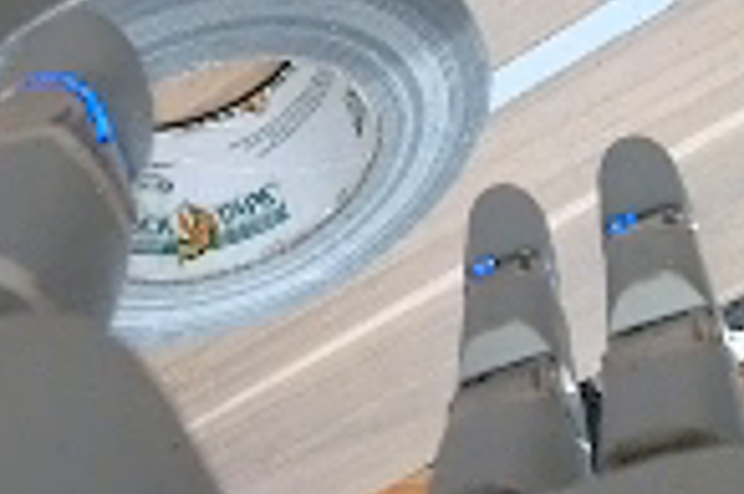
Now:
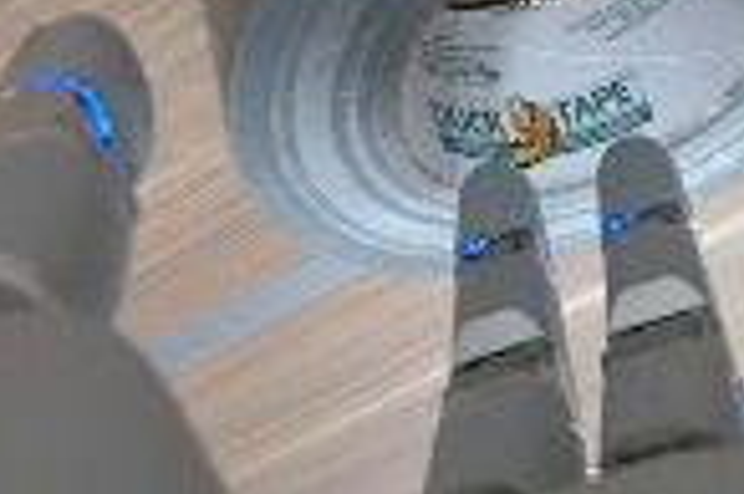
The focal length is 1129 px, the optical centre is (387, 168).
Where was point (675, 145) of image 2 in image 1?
[305, 238]
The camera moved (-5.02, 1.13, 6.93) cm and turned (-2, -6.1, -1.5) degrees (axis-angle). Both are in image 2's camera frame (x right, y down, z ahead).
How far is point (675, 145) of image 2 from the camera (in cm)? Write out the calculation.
In image 1: (305, 238)
Lens distortion: small
With the camera's turn undone = (305, 238) rotated by (2, 6.1, 1.5) degrees = (424, 198)
Parallax in x = 424 - 675 = -251 px
Pixels from centre = 424 - 387 = 37 px
Depth = (focal length · move right - pixels from centre · move ahead) / parallax = (1129 · (-5.02) - 37 · 6.93) / (-251) = (-5667.58 - 256.41) / (-251) = -5923.99 / (-251) = 23.6 cm
